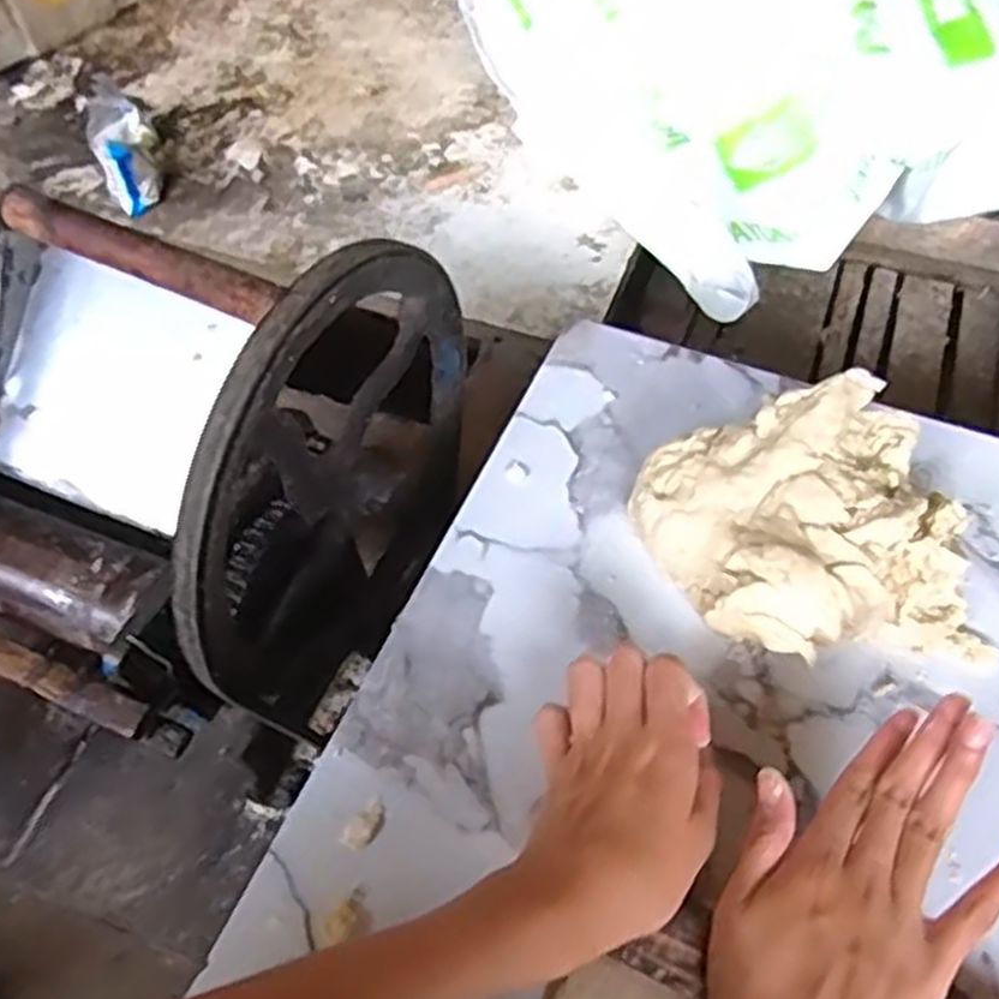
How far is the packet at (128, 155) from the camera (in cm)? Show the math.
Edges: (95, 77), (151, 208)
Actual size: about 14.5 cm
Apparent size = sqrt((151 - 95)^2 + (208 - 77)^2) = 142 px
Focal length: about 920 px
Distance = focal length * actual size / apparent size = 920 * 14.5 / 142 = 93.9 cm
